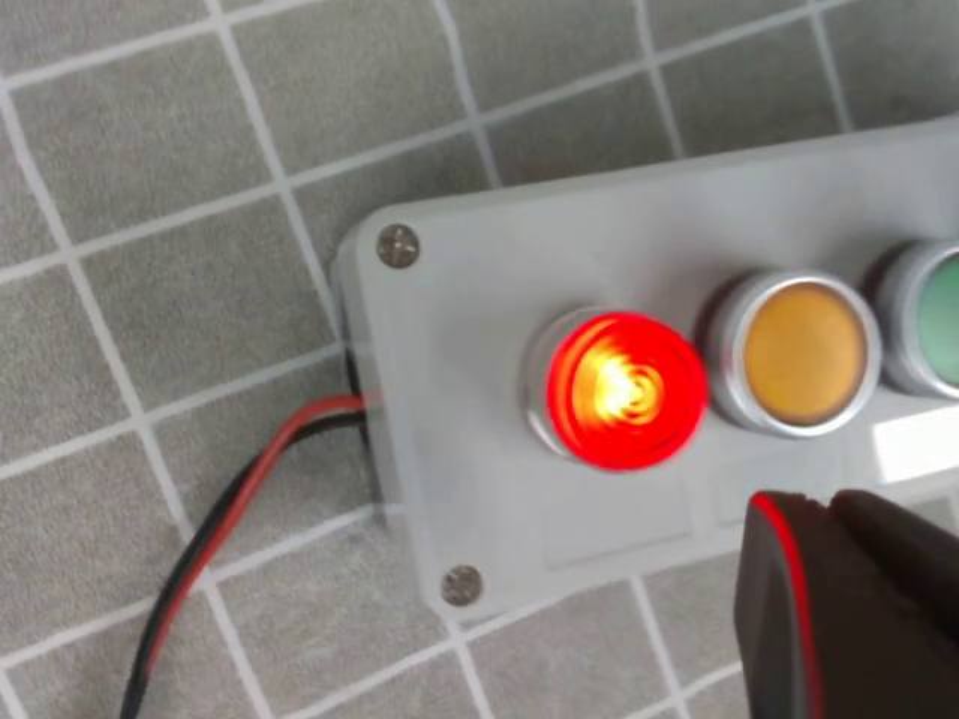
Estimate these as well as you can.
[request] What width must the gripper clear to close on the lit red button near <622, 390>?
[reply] 2.5 centimetres
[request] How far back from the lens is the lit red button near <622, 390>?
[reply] 13.6 centimetres
